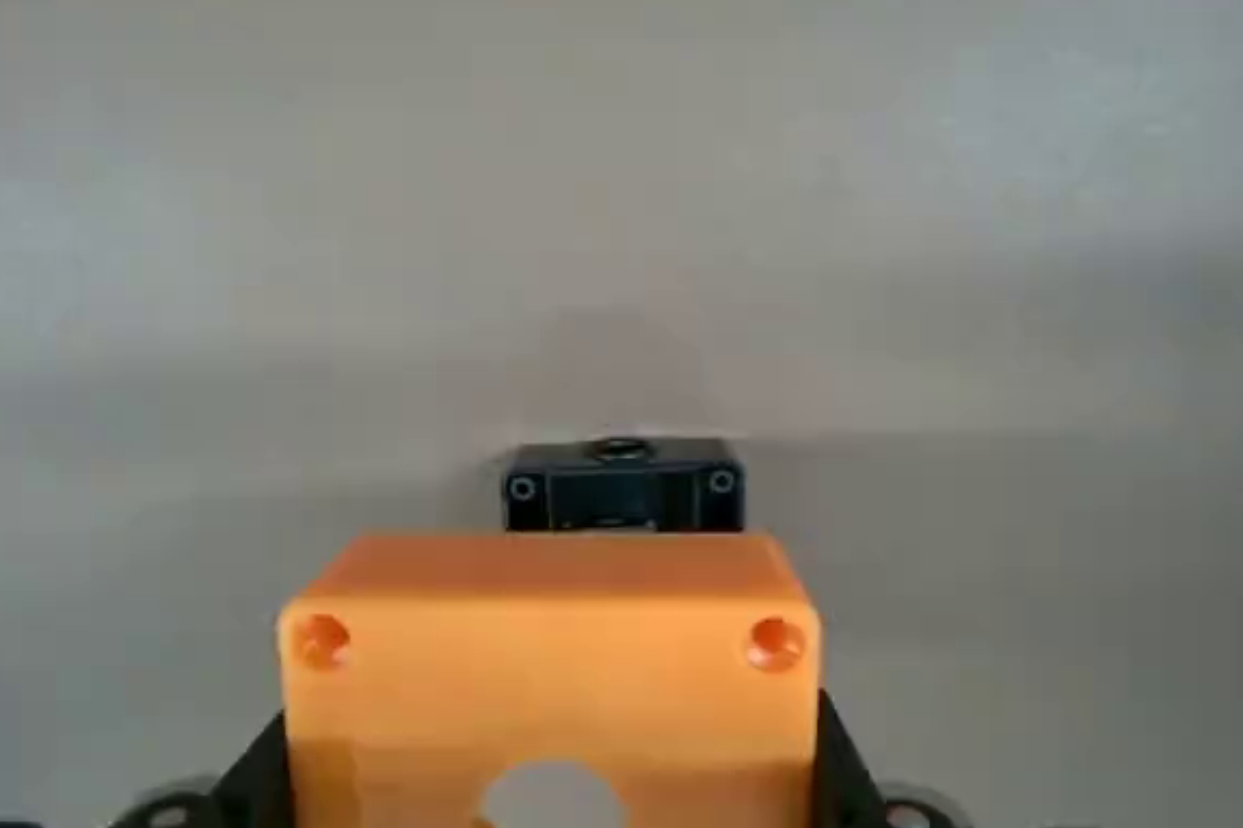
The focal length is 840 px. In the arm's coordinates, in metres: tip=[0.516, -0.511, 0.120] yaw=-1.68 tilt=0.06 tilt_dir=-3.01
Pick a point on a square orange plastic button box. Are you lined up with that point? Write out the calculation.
Square orange plastic button box: pixel (550, 723)
Spot straight below the gripper: (588, 521)
Error right in the image ~ 0.000 m
Error up in the image ~ 0.017 m (as if seen from straight overhead; perspective puts the point's pixel below the landing spot)
Image right, in the arm's axes = (cos(yaw), sin(yaw)) = (cos(-1.68), sin(-1.68)) = (-0.109, -0.994)
Image up, in the arm's axes = (-sin(yaw), cos(yaw)) = (0.994, -0.109)
Move = error right * image right + error up * image up = 0.000 * (-0.109, -0.994) + 0.017 * (0.994, -0.109) = (0.017, -0.002) m
New position = tip + move = (0.516, -0.511) + (0.017, -0.002) = (0.533, -0.513) m
Distance to move = sqrt(0.017**2 + (-0.002)**2) = 0.017 m
Lined up (within 0.02 m)? 0.017 < 0.02, so yes
